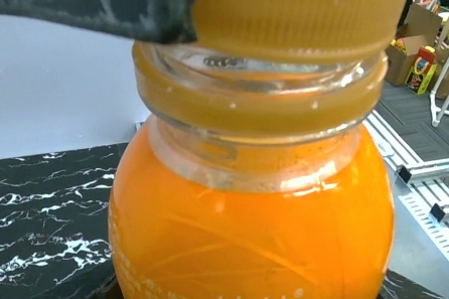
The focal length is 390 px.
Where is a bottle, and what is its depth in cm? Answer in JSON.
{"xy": [250, 211], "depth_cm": 6.5}
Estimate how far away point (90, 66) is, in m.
0.732
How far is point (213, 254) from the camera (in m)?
0.066
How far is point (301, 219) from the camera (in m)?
0.067
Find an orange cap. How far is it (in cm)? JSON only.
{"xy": [288, 6], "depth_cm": 4.5}
